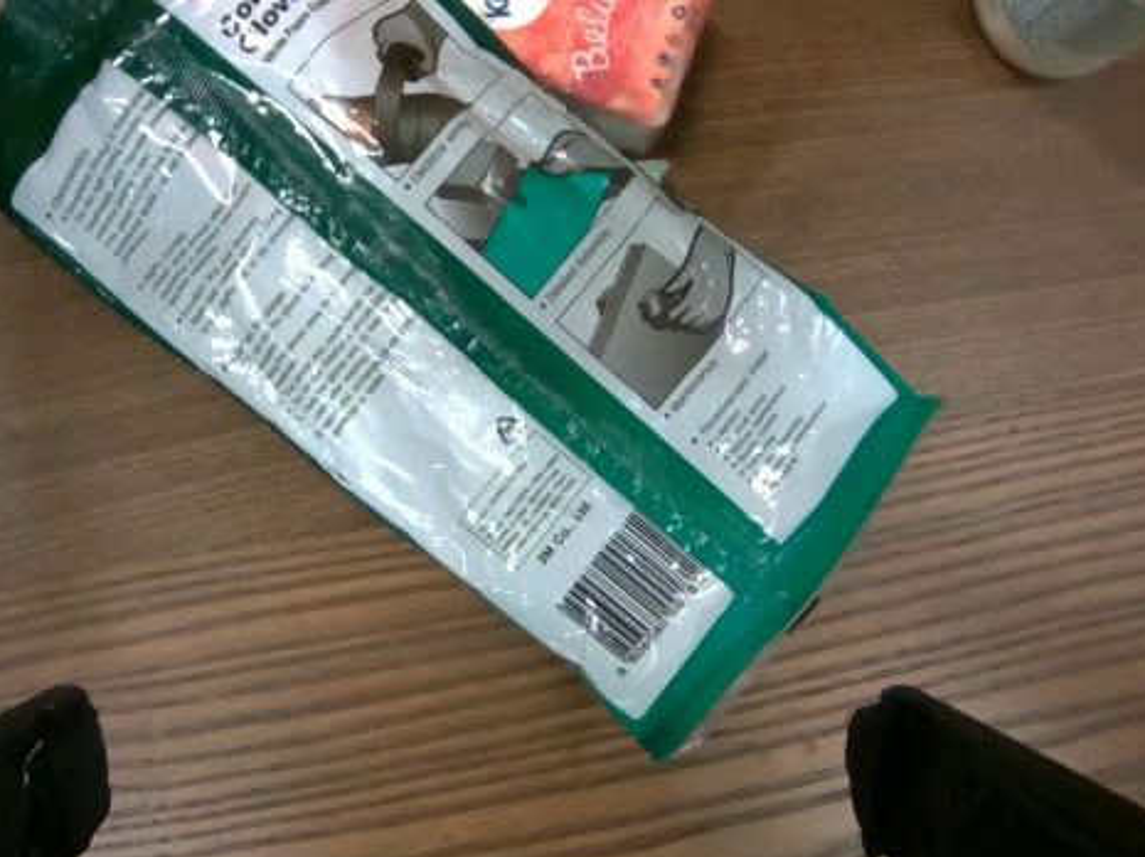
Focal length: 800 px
[request] What's the grasp width for the barcode @ [638, 582], in cm? No need to be exact. Write numbers in words.
[reply] three centimetres
[request] Guess how far the barcode @ [638, 582] is from the lens. Use cm. No need to be exact. Write numbers in words.
[reply] twenty-three centimetres
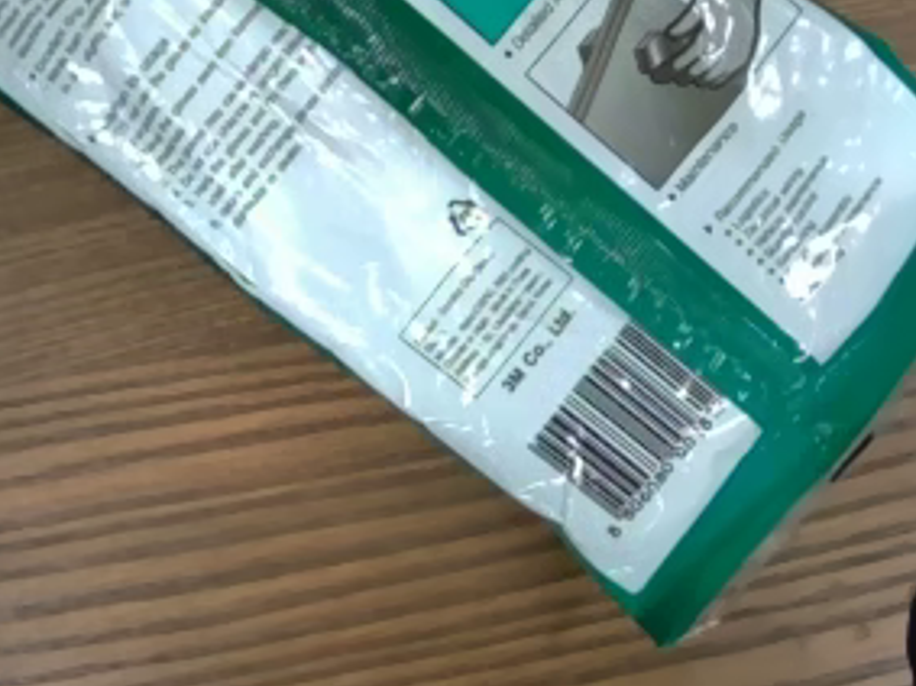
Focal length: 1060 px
[request] Guess how far the package @ [600, 195] is from the lens. Use cm. No need to be exact. Write numbers in words.
[reply] twenty-two centimetres
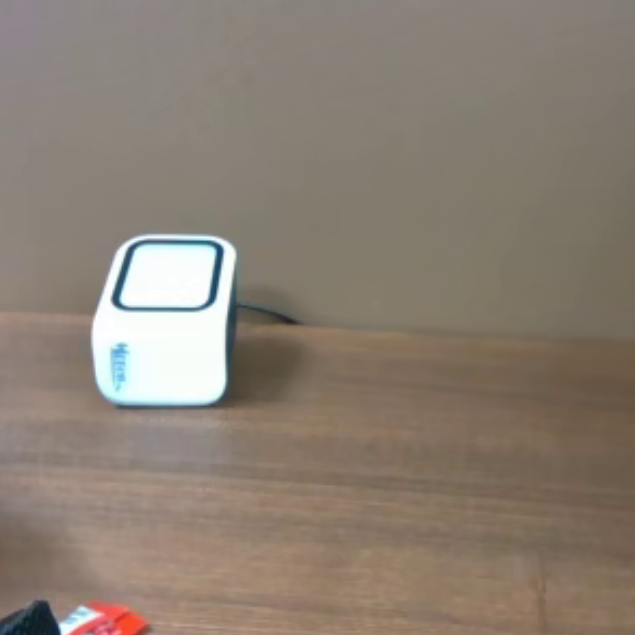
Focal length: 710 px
[request] Guess how far the white scanner @ [163, 317] is from the lens. Use cm. No need to be exact. Write numbers in words.
[reply] forty-eight centimetres
